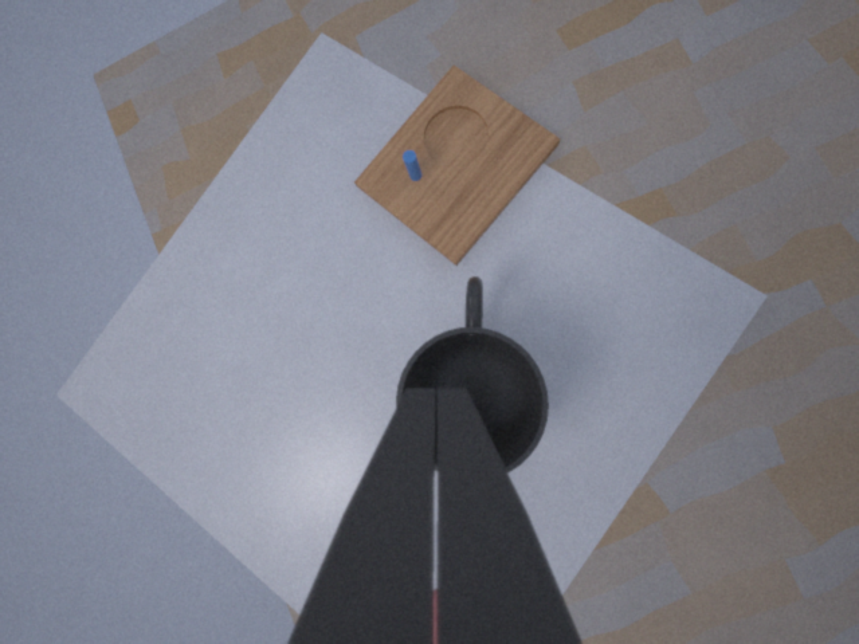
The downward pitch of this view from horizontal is 80°.
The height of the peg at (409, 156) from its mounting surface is 0.030 m.
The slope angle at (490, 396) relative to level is 0°.
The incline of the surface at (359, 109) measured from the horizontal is 0°.
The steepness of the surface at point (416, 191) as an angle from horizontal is 0°.
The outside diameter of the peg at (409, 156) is 0.010 m.
